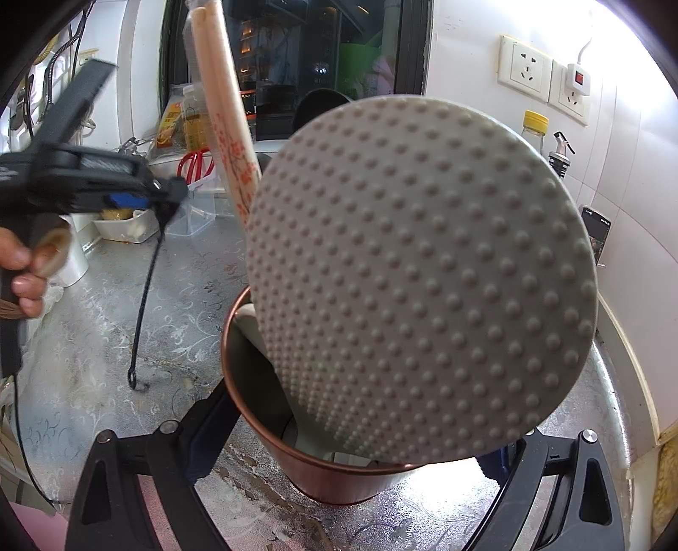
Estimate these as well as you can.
- Let me know whether the surface at <378, 85> is farther from the camera than 60 cm. Write 1 for yes and 0 for no.
- 0
- Range to the surface at <231, 355>?
- Close to 7.1 cm.
- Which is further into the scene, the surface at <350, 94> or the surface at <401, 517>?
- The surface at <350, 94> is further away.
- does the surface at <239, 336> exceed 5 cm in distance from the camera
Write 1 for yes and 0 for no.
- 1
